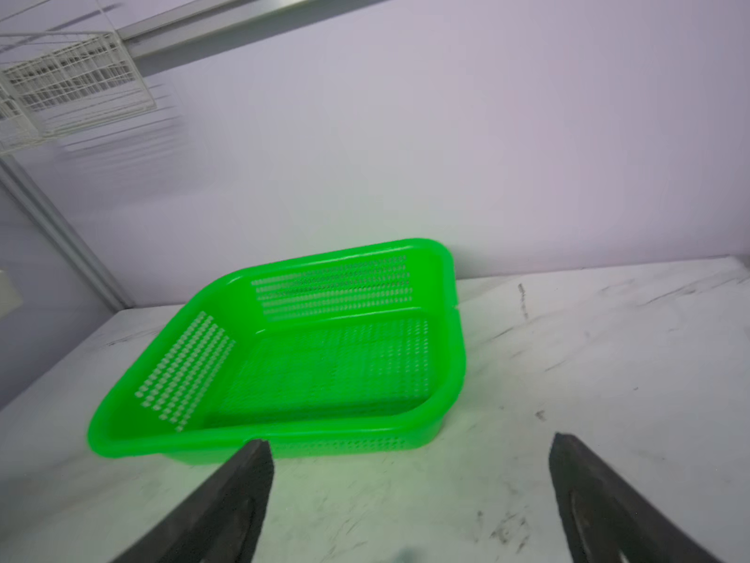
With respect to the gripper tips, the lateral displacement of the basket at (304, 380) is 13.1 cm to the left.
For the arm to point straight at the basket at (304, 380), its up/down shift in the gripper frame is 21.6 cm down.
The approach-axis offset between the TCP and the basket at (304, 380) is 24.8 cm.
